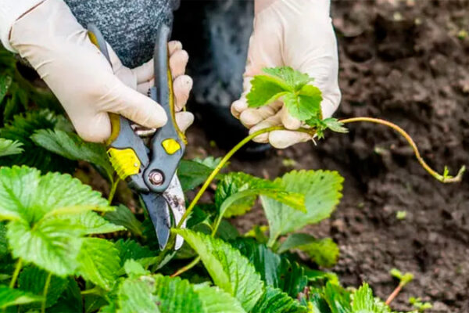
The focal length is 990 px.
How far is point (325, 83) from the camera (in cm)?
97.3
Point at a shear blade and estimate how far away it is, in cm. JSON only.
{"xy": [163, 213], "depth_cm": 89.5}
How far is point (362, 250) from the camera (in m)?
1.116
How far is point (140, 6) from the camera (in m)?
0.973
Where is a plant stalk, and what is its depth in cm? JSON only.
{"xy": [309, 131], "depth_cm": 85.0}
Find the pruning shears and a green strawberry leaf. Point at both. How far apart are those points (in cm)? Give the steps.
Pruning shears: pixel (159, 148), depth ≈ 90.6 cm
Green strawberry leaf: pixel (248, 194), depth ≈ 88.1 cm
Gap in the image plane ≈ 9.2 cm
Depth gap = 90.6 - 88.1 = 2.5 cm
Straight-line distance = √(gap in the image plane² + depth gap²) = √(9.2² + 2.5²) = 9.5 cm
